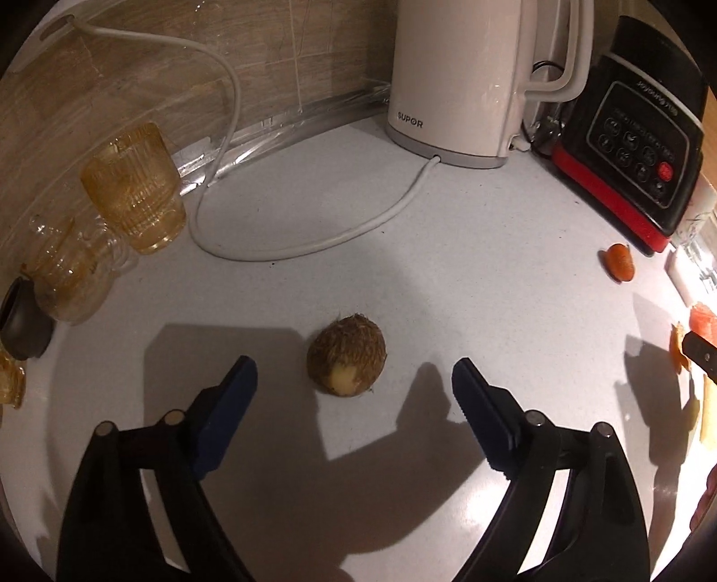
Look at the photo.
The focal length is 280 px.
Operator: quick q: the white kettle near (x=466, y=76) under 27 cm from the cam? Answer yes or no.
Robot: Yes
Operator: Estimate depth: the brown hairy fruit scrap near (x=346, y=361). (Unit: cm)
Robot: 10.7 cm
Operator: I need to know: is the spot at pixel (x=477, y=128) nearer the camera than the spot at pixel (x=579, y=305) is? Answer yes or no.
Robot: No
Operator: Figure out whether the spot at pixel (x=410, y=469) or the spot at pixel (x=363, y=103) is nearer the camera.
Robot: The spot at pixel (x=410, y=469)
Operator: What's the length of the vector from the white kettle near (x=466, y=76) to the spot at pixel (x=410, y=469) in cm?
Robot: 28.0 cm
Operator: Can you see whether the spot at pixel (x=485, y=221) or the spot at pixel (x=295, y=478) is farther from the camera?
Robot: The spot at pixel (x=485, y=221)
